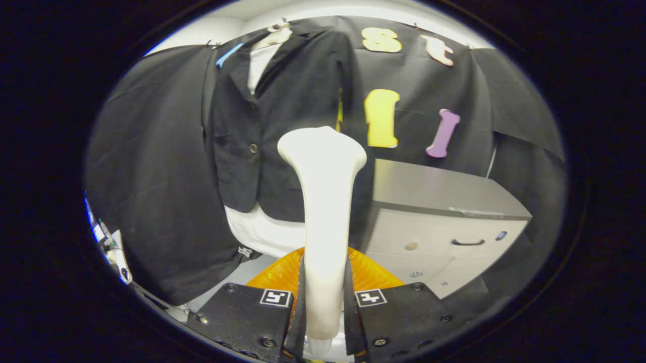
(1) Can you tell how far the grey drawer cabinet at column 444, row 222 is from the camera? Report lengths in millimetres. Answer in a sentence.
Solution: Seen from the camera, the grey drawer cabinet at column 444, row 222 lies at a depth of 282 millimetres.
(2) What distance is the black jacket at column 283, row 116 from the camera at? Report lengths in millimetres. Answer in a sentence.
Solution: Along the camera's viewing axis, the black jacket at column 283, row 116 is 323 millimetres out.
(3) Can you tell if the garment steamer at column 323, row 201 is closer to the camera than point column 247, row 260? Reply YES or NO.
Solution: YES
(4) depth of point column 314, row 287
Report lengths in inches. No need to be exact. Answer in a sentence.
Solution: Relative to the camera, point column 314, row 287 sits at a depth of 4 inches.
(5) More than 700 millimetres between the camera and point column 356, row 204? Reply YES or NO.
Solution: NO
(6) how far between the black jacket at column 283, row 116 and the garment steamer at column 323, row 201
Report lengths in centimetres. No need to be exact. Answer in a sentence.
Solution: As the crow flies, the black jacket at column 283, row 116 to the garment steamer at column 323, row 201 is 29 centimetres.
